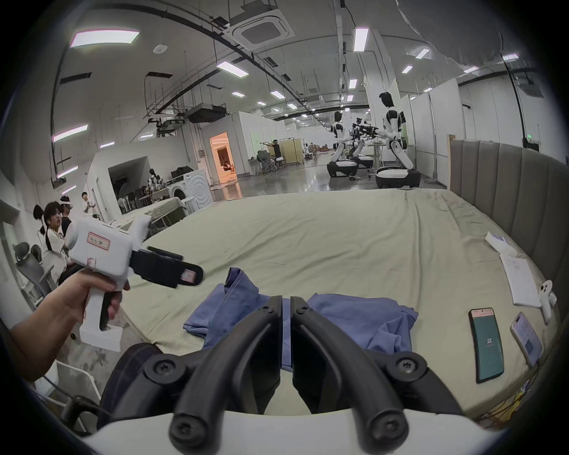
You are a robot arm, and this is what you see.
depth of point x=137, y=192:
5.14m.
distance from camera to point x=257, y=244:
0.60m.
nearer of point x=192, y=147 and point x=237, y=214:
Point x=237, y=214.
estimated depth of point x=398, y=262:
0.37m.
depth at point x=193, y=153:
6.77m.
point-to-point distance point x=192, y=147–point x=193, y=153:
0.31m.
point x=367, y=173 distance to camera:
3.77m.
